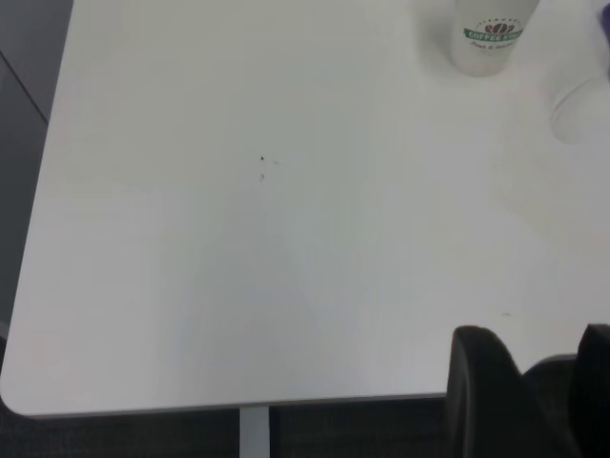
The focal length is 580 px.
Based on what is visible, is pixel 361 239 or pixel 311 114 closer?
pixel 361 239

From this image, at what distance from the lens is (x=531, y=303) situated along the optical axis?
0.49 meters

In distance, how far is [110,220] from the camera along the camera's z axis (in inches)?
21.61

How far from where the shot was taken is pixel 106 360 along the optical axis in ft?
1.61

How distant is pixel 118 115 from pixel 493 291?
0.41m

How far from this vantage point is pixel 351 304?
502 mm

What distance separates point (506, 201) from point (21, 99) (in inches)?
28.36

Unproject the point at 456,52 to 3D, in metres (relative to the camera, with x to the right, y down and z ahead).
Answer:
(0.147, -0.186, 0.598)

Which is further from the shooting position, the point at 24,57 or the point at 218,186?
the point at 24,57

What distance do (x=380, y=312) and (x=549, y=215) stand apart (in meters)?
0.18

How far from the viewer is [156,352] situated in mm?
491

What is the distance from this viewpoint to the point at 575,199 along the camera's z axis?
537 millimetres

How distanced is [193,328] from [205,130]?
20.8 centimetres

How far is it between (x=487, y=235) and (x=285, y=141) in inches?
8.40

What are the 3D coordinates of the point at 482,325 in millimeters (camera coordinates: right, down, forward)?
(143, 75, 490)

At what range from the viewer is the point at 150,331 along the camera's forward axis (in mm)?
499

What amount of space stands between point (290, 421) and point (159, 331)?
78.8 cm

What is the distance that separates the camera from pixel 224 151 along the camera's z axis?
0.58 m

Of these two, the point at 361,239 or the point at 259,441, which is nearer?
the point at 361,239

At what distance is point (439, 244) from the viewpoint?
523mm

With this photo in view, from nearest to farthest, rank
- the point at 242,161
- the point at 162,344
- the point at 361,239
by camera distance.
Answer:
the point at 162,344, the point at 361,239, the point at 242,161

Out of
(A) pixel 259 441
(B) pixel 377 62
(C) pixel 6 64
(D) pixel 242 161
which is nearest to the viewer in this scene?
(D) pixel 242 161

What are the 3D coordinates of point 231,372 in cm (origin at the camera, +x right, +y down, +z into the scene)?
(-6.6, 11.2, 48.0)
